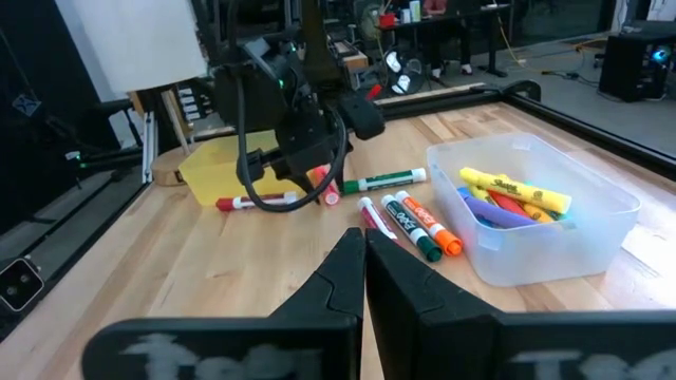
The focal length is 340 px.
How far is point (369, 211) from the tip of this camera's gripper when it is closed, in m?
0.295

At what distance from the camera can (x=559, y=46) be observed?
187.43 inches

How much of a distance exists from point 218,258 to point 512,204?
1.087 ft

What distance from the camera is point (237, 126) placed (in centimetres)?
30.2

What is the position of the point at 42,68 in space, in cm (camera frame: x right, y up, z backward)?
(-227.0, 94.7, -262.6)

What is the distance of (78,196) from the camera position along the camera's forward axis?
9.662 feet

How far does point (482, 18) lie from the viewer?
13.973ft

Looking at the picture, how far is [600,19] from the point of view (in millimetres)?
4744

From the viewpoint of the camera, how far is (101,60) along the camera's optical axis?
1.777 feet

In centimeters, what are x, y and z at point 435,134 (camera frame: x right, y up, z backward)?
(18.2, 10.5, -63.8)

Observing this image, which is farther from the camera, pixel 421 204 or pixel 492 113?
pixel 492 113

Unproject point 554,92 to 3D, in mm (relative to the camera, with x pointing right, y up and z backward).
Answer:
(2183, 996, -3444)

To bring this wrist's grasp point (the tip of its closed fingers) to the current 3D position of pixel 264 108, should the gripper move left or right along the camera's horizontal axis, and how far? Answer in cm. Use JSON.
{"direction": "left", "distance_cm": 7.4}

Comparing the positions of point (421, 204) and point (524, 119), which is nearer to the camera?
point (421, 204)

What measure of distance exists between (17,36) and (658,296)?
3575mm

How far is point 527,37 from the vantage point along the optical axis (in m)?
4.917

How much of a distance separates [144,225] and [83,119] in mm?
3200

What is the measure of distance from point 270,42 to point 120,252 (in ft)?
1.096

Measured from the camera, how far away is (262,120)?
306mm

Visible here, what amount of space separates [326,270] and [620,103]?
3741 millimetres

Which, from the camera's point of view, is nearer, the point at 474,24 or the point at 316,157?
the point at 316,157

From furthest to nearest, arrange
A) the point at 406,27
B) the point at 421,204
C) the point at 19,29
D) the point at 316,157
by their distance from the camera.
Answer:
1. the point at 406,27
2. the point at 19,29
3. the point at 421,204
4. the point at 316,157

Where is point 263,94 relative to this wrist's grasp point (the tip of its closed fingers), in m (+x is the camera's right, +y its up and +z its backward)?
(-0.074, 0.101, -0.186)

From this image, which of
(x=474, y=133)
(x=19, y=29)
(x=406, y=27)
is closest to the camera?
(x=474, y=133)

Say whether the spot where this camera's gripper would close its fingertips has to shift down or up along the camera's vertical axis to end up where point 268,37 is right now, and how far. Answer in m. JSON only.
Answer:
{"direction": "up", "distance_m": 0.157}

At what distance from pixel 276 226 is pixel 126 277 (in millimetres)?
179

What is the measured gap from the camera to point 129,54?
0.529m
